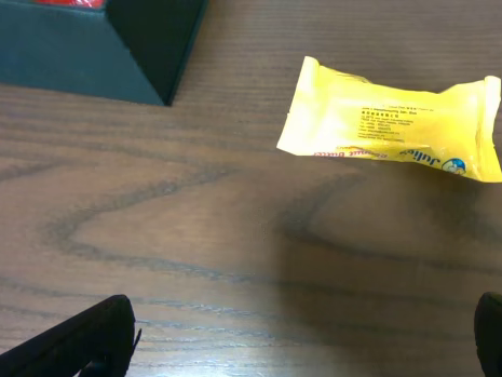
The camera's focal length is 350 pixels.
Prompt: up or down in the picture so the gripper points at the yellow packet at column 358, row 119
Response: Up

Prompt: how far do I still have to push forward to be even with the yellow packet
Response: 13.0 cm

Prompt: Which way, and how far, should the hand shift sideways to be centered on the yellow packet?
Response: Right by 3.4 cm

